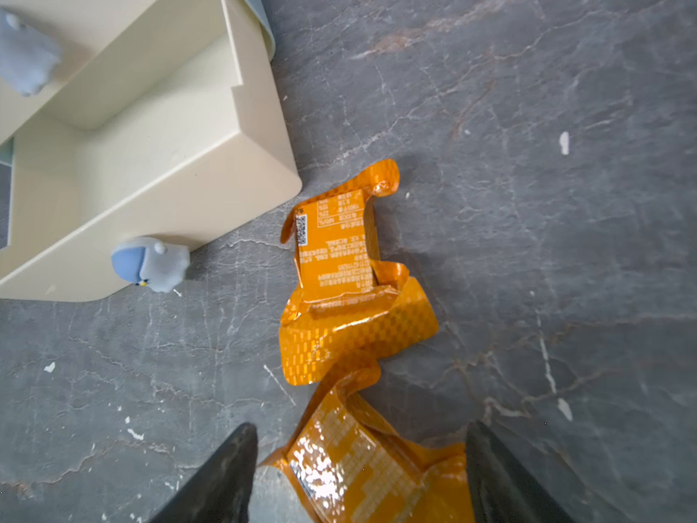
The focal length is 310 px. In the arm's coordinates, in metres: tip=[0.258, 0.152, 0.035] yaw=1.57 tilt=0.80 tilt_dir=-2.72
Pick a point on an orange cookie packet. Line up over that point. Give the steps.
Orange cookie packet: at (357, 306)
Where the gripper would land: (378, 422)
Offset right in the picture: about -0.009 m
Offset up in the picture: about 0.037 m
Picture right, in the arm's axes = (cos(yaw), sin(yaw)) = (cos(1.57), sin(1.57)) = (0.001, 1.000)
Picture up, in the arm's axes = (-sin(yaw), cos(yaw)) = (-1.000, 0.001)
Move = offset right * picture right + offset up * picture up = -0.009 * (0.001, 1.000) + 0.037 * (-1.000, 0.001) = (-0.037, -0.009) m
Goal = tip + move = (0.258, 0.152) + (-0.037, -0.009) = (0.221, 0.143) m
Length of the move = sqrt((-0.037)^2 + (-0.009)^2) = 0.038 m
Lined up already (within 0.02 m)? 0.038 >= 0.02, so no
